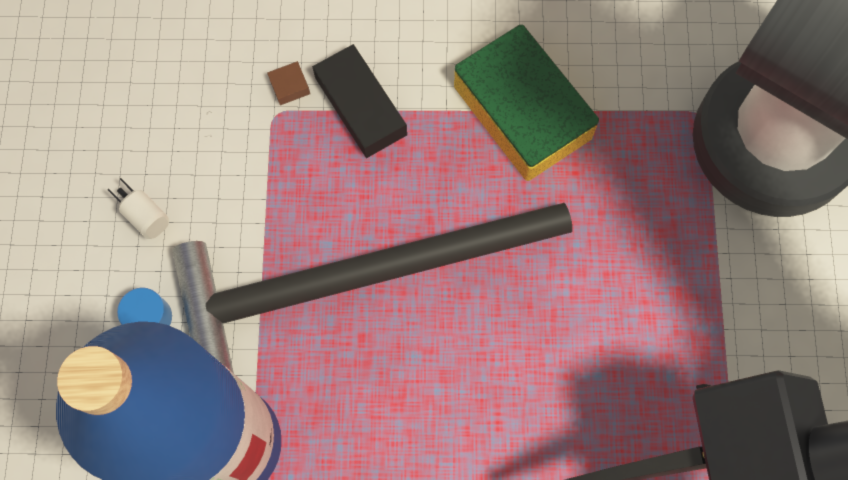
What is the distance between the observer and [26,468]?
0.76 meters

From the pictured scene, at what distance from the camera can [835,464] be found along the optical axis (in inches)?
20.25

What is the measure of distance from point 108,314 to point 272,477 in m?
0.18

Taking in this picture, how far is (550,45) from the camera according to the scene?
0.86m

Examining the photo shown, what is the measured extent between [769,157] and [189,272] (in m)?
0.46

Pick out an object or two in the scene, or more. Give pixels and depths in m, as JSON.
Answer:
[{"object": "cylinder", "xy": [143, 307], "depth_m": 0.766}, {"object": "bottle", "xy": [161, 410], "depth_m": 0.503}]

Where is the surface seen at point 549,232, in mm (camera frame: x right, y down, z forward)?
(99, -6, 788)

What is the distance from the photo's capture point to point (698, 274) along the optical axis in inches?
31.41

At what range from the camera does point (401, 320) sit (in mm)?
789

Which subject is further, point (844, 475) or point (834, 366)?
point (834, 366)

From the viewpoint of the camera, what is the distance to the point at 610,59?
85.4 cm

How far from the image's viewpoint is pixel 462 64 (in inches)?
31.93

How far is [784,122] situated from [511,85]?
0.690ft

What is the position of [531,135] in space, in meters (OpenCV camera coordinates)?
(0.085, -0.083, 0.793)

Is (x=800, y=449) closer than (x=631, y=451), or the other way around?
(x=800, y=449)

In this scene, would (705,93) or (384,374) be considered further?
(705,93)

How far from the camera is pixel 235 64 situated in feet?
2.81

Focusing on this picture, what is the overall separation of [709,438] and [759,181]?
29.3cm
